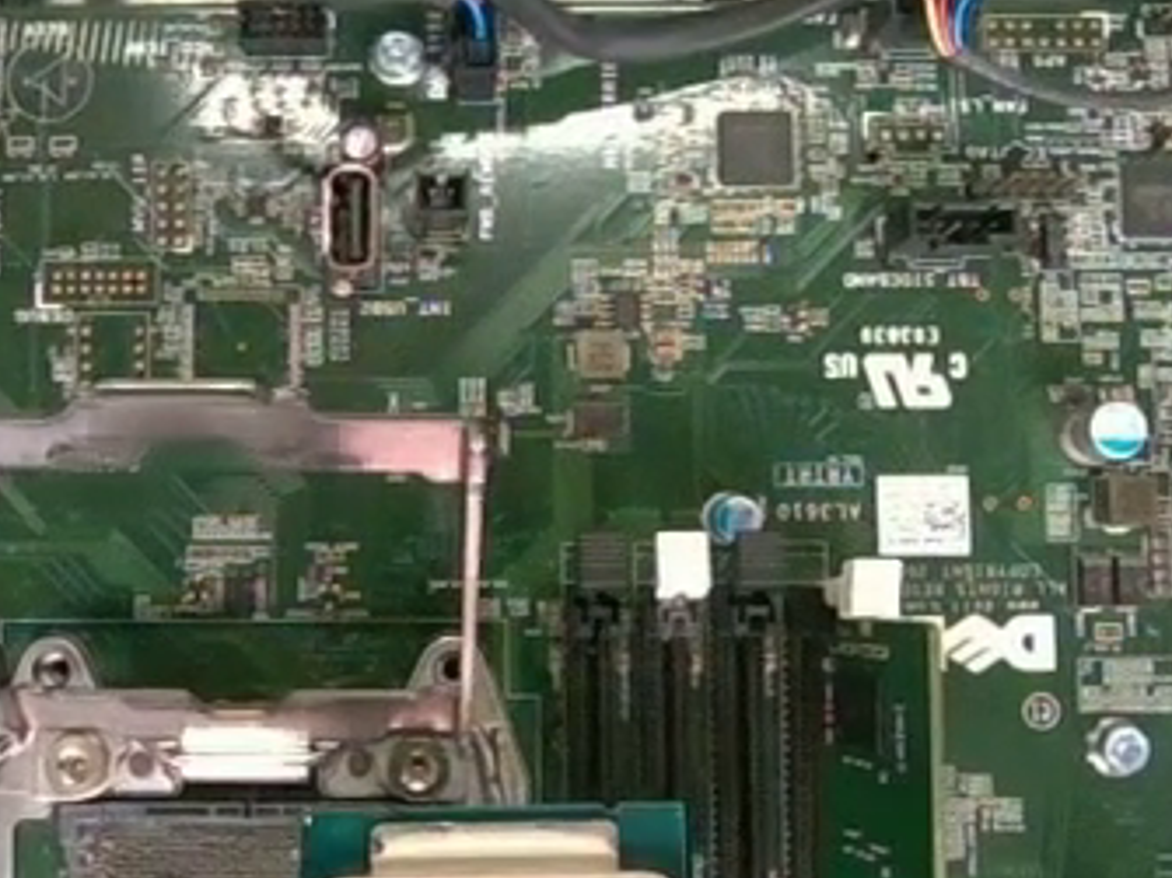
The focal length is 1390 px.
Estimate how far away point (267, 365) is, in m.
0.198
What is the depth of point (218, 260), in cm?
19.9
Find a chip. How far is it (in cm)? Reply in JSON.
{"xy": [1159, 187], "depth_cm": 19.8}
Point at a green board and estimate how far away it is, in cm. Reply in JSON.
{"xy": [799, 274], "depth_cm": 19.8}
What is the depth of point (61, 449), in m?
0.195
